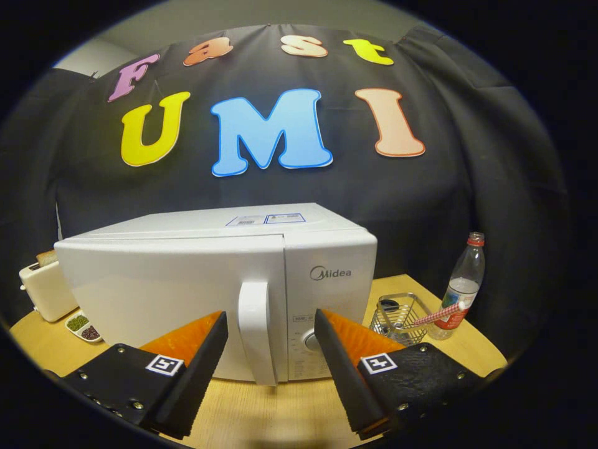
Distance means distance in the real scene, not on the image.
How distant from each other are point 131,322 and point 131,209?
1.871 ft

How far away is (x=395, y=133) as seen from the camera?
495mm

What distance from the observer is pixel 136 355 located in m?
0.05

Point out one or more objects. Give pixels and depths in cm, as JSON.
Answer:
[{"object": "shut white microwave", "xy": [169, 292], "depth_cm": 13.0}]

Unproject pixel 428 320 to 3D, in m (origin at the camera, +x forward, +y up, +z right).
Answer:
(0.197, -0.138, 0.176)

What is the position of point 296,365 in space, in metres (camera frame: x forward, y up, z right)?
(0.162, -0.165, 0.003)

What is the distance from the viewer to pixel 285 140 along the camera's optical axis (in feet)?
1.72

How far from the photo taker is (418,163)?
495mm

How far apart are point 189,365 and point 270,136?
0.59 m

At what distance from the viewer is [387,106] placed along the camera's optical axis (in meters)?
0.49

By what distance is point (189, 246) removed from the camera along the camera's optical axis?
0.13 m

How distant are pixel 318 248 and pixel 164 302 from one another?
137 mm

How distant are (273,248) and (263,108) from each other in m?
0.57

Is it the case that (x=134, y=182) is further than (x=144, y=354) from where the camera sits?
Yes

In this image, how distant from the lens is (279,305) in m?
0.14

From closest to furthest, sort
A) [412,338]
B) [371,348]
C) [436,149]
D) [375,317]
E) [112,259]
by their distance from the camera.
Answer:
1. [371,348]
2. [112,259]
3. [412,338]
4. [375,317]
5. [436,149]

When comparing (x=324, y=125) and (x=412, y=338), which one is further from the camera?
(x=324, y=125)

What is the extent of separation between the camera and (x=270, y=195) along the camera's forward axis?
55.1 centimetres
